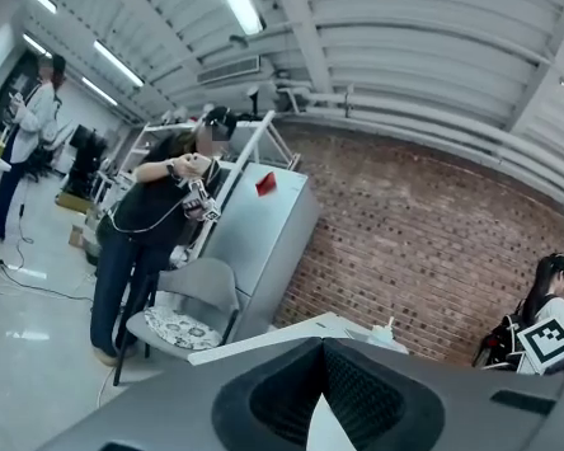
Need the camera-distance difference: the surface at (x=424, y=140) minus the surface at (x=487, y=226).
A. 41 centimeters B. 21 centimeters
A.
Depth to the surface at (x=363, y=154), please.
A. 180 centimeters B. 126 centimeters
A.
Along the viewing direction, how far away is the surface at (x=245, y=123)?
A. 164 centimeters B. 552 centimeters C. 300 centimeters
A.
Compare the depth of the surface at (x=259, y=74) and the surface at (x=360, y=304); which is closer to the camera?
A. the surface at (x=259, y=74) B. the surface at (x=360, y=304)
B.
